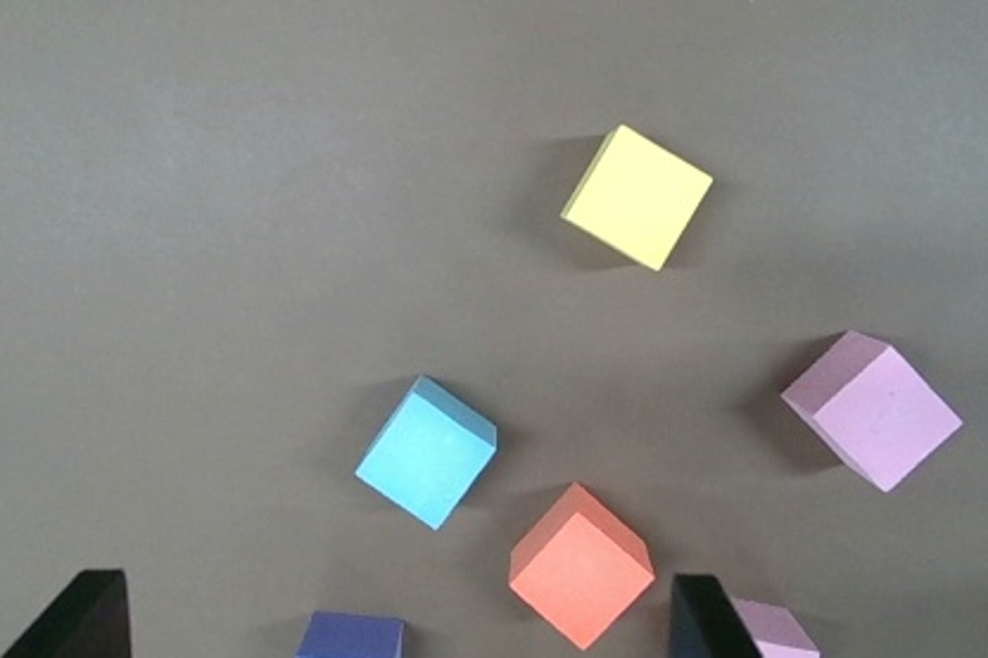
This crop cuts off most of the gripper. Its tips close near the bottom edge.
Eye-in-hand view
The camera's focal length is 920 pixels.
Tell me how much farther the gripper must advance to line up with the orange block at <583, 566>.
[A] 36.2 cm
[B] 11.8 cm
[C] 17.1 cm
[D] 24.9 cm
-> A
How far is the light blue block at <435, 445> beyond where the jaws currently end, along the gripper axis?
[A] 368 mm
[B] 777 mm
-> A
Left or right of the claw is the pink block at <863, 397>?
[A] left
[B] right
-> B
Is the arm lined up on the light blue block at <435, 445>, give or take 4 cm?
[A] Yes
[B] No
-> B
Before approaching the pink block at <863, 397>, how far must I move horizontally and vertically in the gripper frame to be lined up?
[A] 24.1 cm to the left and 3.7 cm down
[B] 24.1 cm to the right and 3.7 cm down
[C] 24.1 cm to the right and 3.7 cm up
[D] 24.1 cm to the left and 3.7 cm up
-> B
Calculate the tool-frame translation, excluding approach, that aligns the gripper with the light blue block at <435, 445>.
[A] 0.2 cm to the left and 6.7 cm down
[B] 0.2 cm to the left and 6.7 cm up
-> A
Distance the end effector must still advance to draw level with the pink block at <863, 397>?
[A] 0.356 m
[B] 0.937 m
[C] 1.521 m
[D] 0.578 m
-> A
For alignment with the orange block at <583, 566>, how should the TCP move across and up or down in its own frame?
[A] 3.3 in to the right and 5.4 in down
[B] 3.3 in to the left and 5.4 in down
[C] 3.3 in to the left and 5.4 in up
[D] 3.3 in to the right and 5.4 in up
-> A
